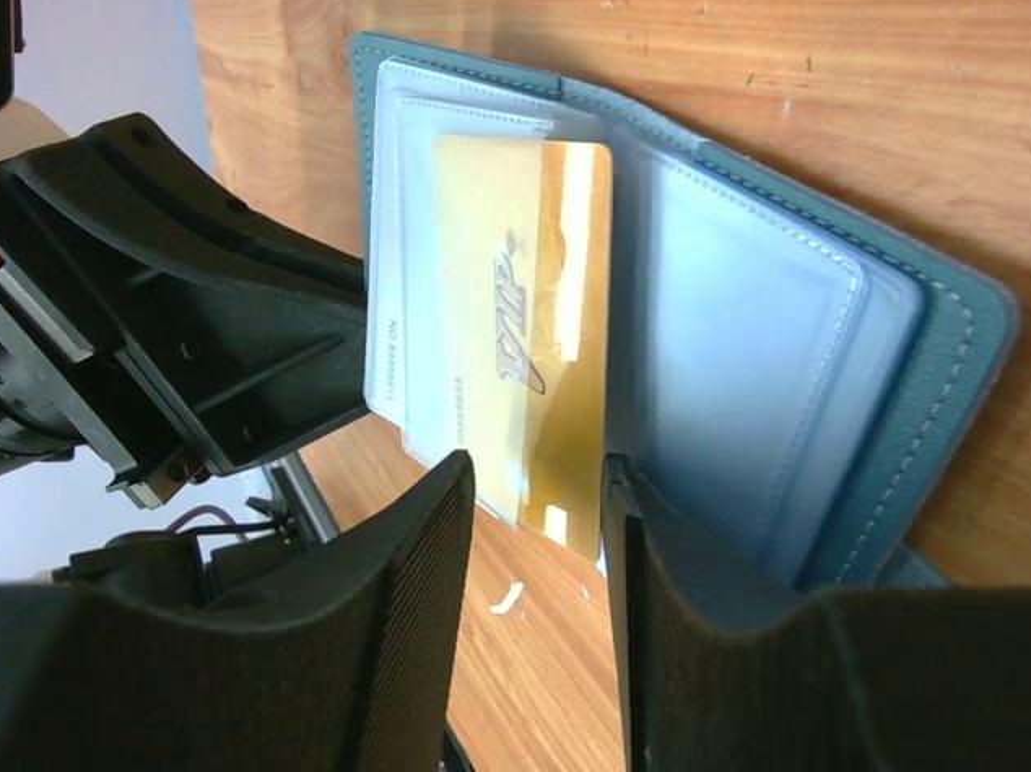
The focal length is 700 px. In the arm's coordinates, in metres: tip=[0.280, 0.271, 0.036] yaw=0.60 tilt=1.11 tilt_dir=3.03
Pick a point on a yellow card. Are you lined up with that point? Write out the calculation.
Yellow card: at (524, 190)
Spot straight below the gripper: (565, 464)
Offset right in the picture ≈ -0.009 m
Offset up in the picture ≈ 0.058 m
Picture right, in the arm's axes = (cos(yaw), sin(yaw)) = (cos(0.60), sin(0.60)) = (0.825, 0.565)
Picture up, in the arm's axes = (-sin(yaw), cos(yaw)) = (-0.565, 0.825)
Move = offset right × picture right + offset up × picture up = -0.009 × (0.825, 0.565) + 0.058 × (-0.565, 0.825) = (-0.040, 0.043) m
Goal = tip + move = (0.280, 0.271) + (-0.040, 0.043) = (0.240, 0.314) m
Distance to move = √((-0.040)² + 0.043²) = 0.059 m
Lined up (within 0.02 m)? 0.059 ≥ 0.02, so no
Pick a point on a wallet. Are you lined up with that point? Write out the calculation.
Wallet: at (810, 340)
Spot straight below the gripper: (565, 464)
Offset right in the picture ≈ 0.056 m
Offset up in the picture ≈ 0.036 m
Picture right, in the arm's axes = (cos(yaw), sin(yaw)) = (cos(0.60), sin(0.60)) = (0.825, 0.565)
Picture up, in the arm's axes = (-sin(yaw), cos(yaw)) = (-0.565, 0.825)
Move = offset right × picture right + offset up × picture up = 0.056 × (0.825, 0.565) + 0.036 × (-0.565, 0.825) = (0.026, 0.061) m
Goal = tip + move = (0.280, 0.271) + (0.026, 0.061) = (0.306, 0.332) m
Distance to move = √(0.026² + 0.061²) = 0.066 m
Lined up (within 0.02 m)? 0.066 ≥ 0.02, so no
